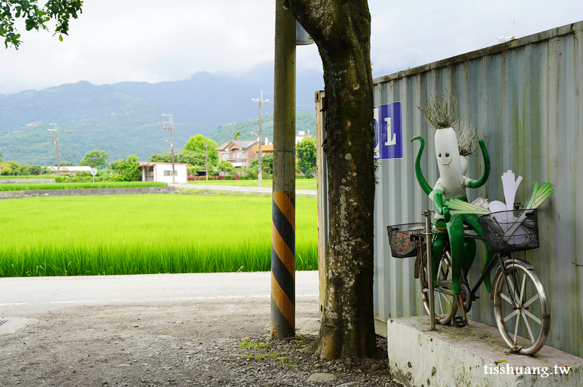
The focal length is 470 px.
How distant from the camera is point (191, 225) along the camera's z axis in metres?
16.1

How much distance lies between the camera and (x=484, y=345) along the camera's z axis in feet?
10.00

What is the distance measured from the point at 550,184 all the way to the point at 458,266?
841mm

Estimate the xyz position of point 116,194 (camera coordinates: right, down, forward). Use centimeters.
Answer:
(-1517, 10, 4075)

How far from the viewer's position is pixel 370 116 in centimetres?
396

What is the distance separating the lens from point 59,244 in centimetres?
1105

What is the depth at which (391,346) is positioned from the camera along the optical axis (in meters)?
3.73

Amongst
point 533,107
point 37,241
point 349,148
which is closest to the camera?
point 533,107

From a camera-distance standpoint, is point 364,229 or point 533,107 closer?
point 533,107

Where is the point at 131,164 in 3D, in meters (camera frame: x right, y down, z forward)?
(-23.32, -4.24, 68.69)

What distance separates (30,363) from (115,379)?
39.6 inches

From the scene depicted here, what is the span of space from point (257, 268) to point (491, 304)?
257 inches

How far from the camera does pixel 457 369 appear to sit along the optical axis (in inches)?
118

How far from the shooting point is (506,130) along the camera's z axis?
3.43m

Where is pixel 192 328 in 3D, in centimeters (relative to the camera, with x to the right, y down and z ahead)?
(-112, 153, 532)

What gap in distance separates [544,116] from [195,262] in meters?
7.82

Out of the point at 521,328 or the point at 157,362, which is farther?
the point at 157,362

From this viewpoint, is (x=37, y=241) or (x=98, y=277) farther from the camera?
(x=37, y=241)

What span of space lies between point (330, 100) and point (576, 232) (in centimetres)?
207

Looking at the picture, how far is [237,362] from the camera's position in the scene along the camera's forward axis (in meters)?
4.18

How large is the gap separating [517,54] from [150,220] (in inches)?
640

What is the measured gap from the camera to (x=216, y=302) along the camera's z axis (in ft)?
22.0

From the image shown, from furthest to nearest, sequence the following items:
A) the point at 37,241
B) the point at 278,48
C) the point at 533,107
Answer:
1. the point at 37,241
2. the point at 278,48
3. the point at 533,107
